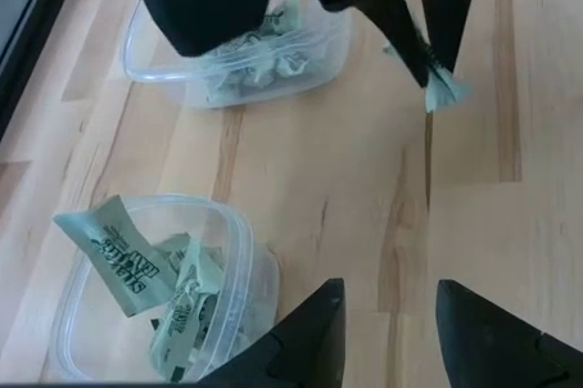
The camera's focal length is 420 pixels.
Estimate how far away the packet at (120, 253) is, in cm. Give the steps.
Actual size ≈ 5.0 cm
Edge pixels: (88, 211), (159, 304)
Size in the image = √((159 − 88)² + (304 − 211)²) = 117 px
Distance = focal length × actual size ÷ size in the image = 420 × 5.0 ÷ 117 = 17.9 cm
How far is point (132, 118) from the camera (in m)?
0.30
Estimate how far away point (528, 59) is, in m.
0.22
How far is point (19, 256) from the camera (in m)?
0.28
